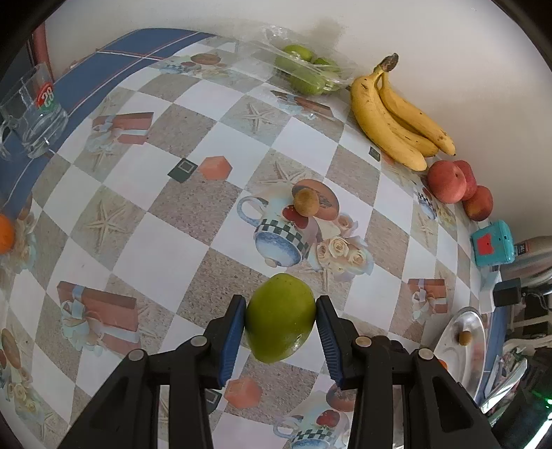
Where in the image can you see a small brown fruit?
(306, 202)

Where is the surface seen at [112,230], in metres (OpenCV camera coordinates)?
(-0.143, 0.002, 0.149)

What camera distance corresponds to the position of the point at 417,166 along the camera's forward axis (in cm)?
26.6

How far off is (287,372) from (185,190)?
0.594 ft

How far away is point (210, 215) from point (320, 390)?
7.28 inches

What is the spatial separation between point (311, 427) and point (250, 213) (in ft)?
0.691

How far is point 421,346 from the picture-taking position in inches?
7.48

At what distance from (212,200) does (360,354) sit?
0.536ft

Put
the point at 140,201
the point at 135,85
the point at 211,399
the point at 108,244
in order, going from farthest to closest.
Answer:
the point at 135,85 → the point at 140,201 → the point at 108,244 → the point at 211,399

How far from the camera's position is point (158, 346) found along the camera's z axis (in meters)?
0.129

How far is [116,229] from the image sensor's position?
151 mm

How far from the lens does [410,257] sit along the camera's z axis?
22.6 cm

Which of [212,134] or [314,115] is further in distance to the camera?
[314,115]

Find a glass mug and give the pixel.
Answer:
(32, 112)

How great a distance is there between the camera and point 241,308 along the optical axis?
10.2 centimetres

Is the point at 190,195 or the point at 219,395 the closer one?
the point at 219,395

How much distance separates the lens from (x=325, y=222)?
0.682ft

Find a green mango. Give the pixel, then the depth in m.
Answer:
[279, 318], 0.098 m

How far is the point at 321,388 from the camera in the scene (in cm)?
14.9

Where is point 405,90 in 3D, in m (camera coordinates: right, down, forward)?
(0.234, -0.253, 0.288)
